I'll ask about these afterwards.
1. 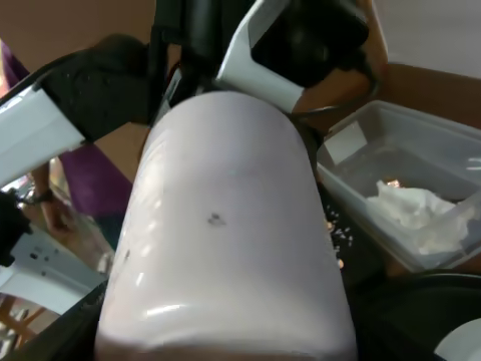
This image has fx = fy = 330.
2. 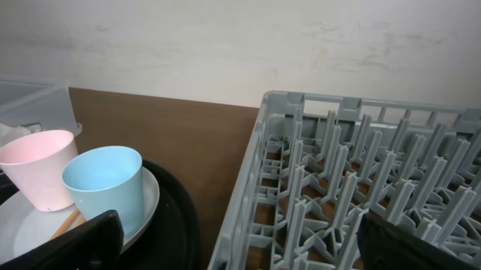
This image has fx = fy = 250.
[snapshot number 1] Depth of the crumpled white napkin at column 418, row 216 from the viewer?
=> The range from the camera to the crumpled white napkin at column 418, row 216 is 49.6 centimeters.
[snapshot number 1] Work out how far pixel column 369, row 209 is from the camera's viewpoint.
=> The z-distance from the camera to pixel column 369, row 209 is 50.9 centimeters.
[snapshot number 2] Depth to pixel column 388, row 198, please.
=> The depth of pixel column 388, row 198 is 34.2 centimeters.
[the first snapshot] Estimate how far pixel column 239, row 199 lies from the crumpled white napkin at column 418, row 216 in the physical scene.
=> The direct distance between the crumpled white napkin at column 418, row 216 and pixel column 239, row 199 works out to 49.3 centimeters.
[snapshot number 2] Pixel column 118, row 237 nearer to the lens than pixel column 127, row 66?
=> yes
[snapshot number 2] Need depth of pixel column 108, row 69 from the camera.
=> From the lens, pixel column 108, row 69 is about 68.3 centimeters away.
